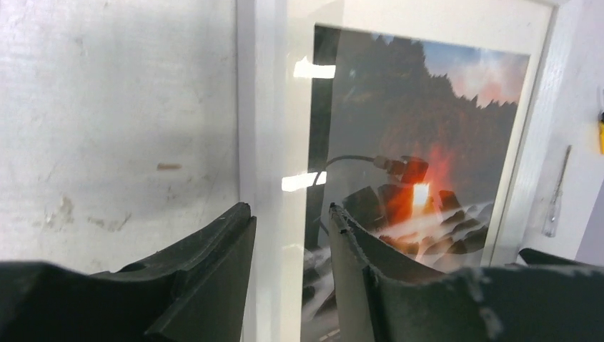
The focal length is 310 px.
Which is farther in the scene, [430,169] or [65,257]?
[430,169]

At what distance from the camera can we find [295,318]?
24.9 cm

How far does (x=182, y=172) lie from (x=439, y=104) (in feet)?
0.70

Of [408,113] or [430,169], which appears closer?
[408,113]

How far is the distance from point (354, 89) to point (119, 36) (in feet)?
0.47

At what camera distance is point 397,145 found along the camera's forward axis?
0.25 meters

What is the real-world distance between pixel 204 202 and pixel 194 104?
0.187 ft

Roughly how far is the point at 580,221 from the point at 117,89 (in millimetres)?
707

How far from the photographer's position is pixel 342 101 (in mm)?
214

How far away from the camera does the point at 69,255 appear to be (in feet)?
0.51

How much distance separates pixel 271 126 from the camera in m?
0.19

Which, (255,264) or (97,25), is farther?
(255,264)

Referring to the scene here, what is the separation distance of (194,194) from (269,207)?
5.0 cm

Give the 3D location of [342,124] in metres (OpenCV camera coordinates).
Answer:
(0.028, -0.032, 0.219)

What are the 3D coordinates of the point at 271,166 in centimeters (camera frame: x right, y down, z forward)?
(-1.9, -0.3, 20.0)

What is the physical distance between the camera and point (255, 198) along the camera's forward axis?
0.657 ft

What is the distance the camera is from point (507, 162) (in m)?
0.35

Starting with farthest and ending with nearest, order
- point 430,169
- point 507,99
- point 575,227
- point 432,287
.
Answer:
1. point 575,227
2. point 507,99
3. point 430,169
4. point 432,287

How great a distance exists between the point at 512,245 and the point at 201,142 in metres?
0.44

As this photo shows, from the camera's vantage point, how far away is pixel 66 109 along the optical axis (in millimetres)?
139

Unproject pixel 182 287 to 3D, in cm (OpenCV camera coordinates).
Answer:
(-2.6, 2.5, 6.7)

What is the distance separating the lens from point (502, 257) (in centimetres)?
41.3

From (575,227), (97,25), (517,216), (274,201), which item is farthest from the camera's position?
(575,227)
